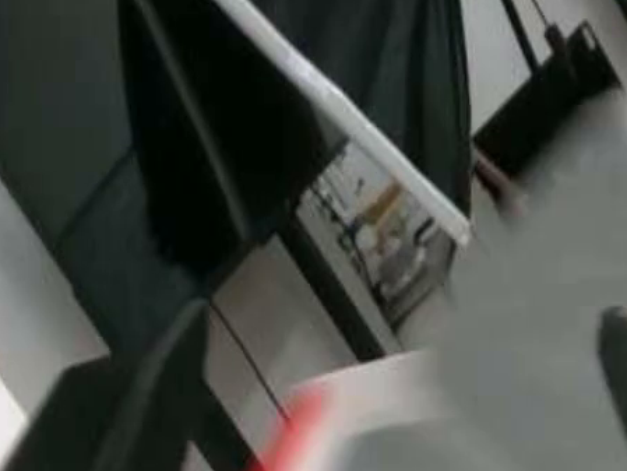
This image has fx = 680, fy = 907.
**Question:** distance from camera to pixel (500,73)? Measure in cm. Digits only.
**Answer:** 249.5

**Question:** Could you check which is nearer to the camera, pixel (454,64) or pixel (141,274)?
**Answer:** pixel (141,274)

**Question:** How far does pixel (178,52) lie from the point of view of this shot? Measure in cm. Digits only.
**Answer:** 106.1

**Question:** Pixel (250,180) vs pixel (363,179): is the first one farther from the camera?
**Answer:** nope

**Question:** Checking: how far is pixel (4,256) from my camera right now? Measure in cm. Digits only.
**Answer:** 88.8

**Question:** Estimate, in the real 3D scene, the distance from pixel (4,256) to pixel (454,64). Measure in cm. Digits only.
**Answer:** 75.7

